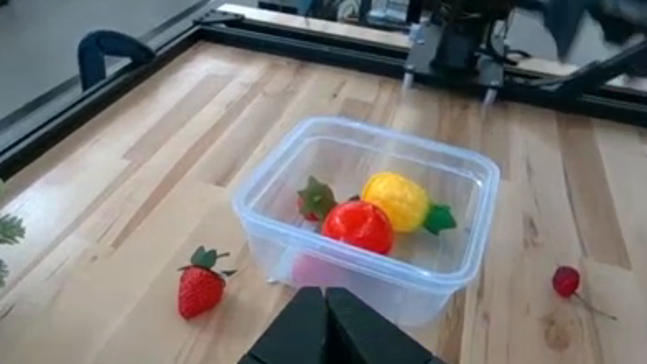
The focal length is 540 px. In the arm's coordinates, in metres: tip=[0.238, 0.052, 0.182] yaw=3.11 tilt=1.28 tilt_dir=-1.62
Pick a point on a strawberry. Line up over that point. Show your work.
Strawberry: pixel (200, 287)
Going straight down, the gripper lands: below the image
Gap right in the image ≈ -0.058 m
Gap up in the image ≈ 0.189 m
Image right, in the arm's axes = (cos(yaw), sin(yaw)) = (cos(3.11), sin(3.11)) = (-1.000, 0.032)
Image up, in the arm's axes = (-sin(yaw), cos(yaw)) = (-0.032, -1.000)
Move = gap right × image right + gap up × image up = -0.058 × (-1.000, 0.032) + 0.189 × (-0.032, -1.000) = (0.052, -0.191) m
New position = tip + move = (0.238, 0.052) + (0.052, -0.191) = (0.290, -0.139) m
Length of the move = √(0.052² + (-0.191)²) = 0.198 m
Lined up to begin with (within 0.02 m)? 0.198 ≥ 0.02, so no
